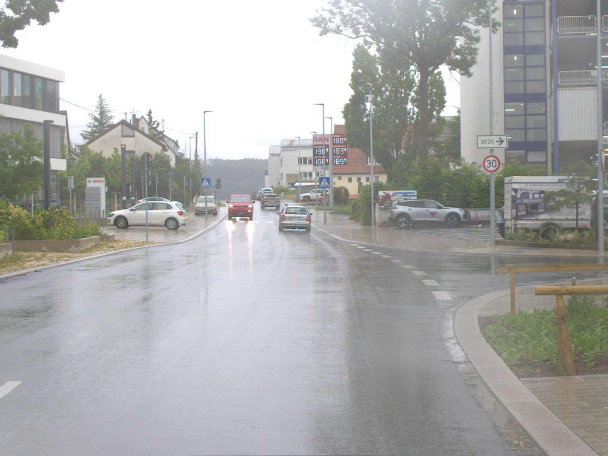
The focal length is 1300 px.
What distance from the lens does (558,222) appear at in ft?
140

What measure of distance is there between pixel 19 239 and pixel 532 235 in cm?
1624

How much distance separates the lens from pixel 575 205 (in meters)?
40.2

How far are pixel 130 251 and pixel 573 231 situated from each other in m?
13.9

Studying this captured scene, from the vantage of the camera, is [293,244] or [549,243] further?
[293,244]

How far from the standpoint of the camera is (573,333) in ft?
44.0

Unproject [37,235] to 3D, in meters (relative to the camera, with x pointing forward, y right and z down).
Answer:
(38.79, -7.96, 0.21)

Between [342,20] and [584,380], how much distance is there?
66.4 meters

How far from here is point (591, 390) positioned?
10.4 m

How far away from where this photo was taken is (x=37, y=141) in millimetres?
70378

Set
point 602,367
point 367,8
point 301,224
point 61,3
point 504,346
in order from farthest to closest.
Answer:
point 367,8
point 301,224
point 61,3
point 504,346
point 602,367

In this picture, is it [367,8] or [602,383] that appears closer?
[602,383]

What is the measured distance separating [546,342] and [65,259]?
74.3 feet

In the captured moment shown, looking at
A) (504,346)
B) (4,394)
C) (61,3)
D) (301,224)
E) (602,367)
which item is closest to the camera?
(4,394)

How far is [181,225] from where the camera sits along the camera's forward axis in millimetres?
65686

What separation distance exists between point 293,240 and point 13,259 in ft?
121

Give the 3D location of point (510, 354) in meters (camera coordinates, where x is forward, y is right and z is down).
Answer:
(13.08, 2.06, 1.26)

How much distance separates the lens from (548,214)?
42668mm

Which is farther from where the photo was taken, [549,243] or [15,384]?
[549,243]

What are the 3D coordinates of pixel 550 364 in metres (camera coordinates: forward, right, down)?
(12.09, 2.29, 1.26)

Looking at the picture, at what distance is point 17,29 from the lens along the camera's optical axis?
24873mm

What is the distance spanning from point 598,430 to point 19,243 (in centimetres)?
2787

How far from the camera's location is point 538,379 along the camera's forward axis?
11553 millimetres
